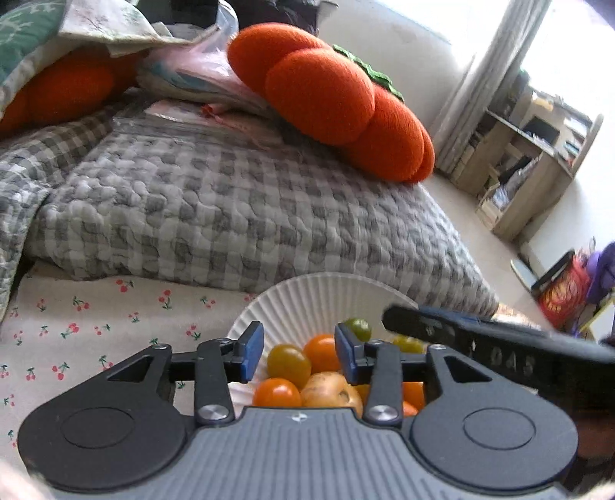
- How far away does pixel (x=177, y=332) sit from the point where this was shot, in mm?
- 209 millimetres.
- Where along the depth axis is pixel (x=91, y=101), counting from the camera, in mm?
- 280 millimetres.
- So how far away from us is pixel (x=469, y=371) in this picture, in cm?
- 7.3 centimetres.
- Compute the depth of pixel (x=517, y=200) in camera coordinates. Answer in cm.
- 141.6 centimetres.
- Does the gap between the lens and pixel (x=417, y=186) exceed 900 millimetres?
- No.
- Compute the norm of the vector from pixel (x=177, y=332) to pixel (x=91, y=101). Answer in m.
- 0.357 metres.
